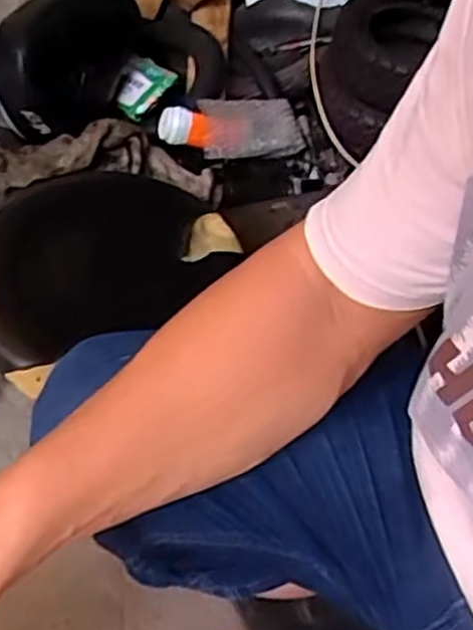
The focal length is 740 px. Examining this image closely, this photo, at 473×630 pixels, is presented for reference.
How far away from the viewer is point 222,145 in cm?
116.7

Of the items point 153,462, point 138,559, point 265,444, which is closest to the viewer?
point 153,462

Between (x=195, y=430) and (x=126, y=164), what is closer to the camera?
(x=195, y=430)

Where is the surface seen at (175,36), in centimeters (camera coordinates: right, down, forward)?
(-10.8, -49.4, 129.2)

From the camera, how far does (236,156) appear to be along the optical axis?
1.181m

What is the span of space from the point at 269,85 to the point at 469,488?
1.038 metres

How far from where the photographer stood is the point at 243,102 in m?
1.186

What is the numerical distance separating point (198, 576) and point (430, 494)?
0.181m

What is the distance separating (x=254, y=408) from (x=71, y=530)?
117 millimetres

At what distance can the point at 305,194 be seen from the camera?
1.162 metres

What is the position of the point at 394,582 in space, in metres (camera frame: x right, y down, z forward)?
(0.101, 0.171, 0.496)

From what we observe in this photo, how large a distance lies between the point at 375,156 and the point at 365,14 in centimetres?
90.6

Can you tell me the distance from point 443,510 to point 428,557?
0.056m

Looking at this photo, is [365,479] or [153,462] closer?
[153,462]

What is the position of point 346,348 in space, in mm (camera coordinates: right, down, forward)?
(64, 19, 441)

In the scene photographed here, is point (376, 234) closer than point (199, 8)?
Yes

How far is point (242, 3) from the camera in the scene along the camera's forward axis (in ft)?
4.342

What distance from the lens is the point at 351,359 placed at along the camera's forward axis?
445mm

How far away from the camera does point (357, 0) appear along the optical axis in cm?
118.0

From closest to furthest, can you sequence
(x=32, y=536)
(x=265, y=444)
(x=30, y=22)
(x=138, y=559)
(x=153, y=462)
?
1. (x=32, y=536)
2. (x=153, y=462)
3. (x=265, y=444)
4. (x=138, y=559)
5. (x=30, y=22)

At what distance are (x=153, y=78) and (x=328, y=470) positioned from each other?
0.883 meters

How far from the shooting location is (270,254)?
0.446 metres

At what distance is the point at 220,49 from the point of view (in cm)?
128.2
